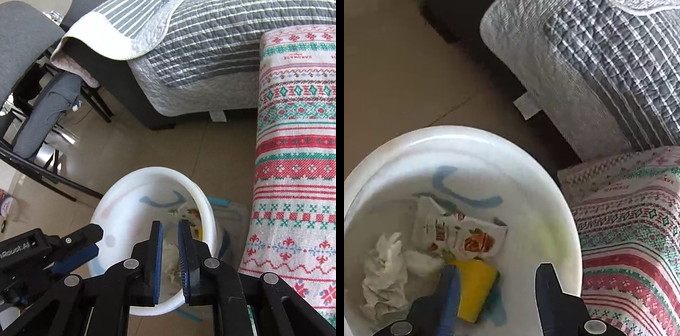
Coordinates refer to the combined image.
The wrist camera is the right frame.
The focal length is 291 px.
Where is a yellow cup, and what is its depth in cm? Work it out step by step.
Location: (477, 288)
Opposite edges: (474, 258), (479, 314)
Size in the image = √((479 − 474)² + (314 − 258)²) = 56 px
Physical size ≈ 5.8 cm
Distance from the camera = focal length × physical size ÷ size in the image = 291 × 5.8 ÷ 56 = 30.1 cm
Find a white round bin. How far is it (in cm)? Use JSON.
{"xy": [558, 229], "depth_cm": 23.3}
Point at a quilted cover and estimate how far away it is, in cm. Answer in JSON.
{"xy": [627, 59], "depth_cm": 38.1}
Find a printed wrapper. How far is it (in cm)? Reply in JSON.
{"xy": [460, 234], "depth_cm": 29.7}
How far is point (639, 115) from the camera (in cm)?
42.7
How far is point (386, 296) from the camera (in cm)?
26.8
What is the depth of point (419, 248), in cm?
30.3
